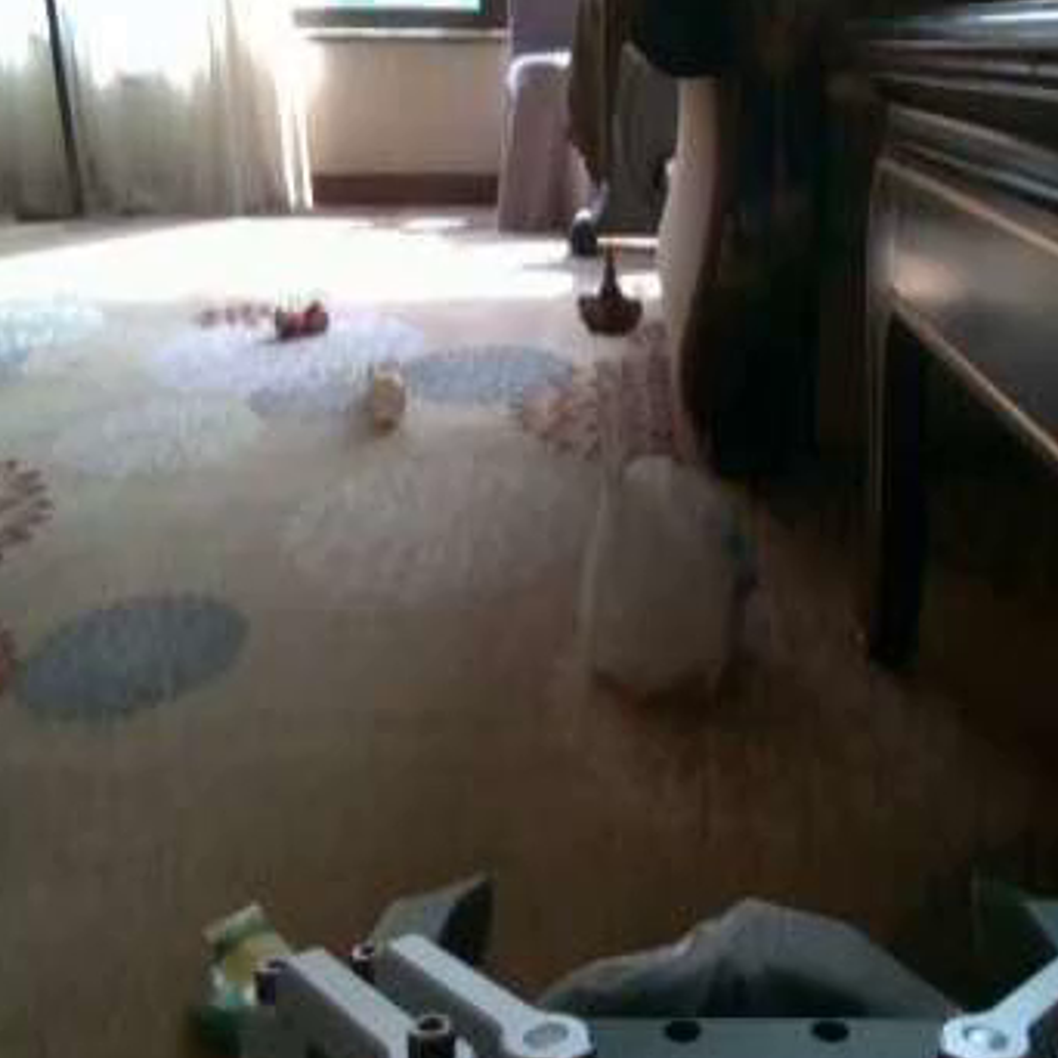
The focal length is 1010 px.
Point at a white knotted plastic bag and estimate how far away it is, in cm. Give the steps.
Pixel: (666, 576)
Edge pixels: (586, 565), (747, 592)
Span in the image = √((747 − 586)² + (592 − 565)²) = 163 px
Physical span ≈ 17.3 cm
Depth = focal length × physical span / span in the image = 1010 × 17.3 / 163 = 107.2 cm
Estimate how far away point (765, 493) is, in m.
1.523
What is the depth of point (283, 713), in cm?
102.9
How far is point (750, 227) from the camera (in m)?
1.440
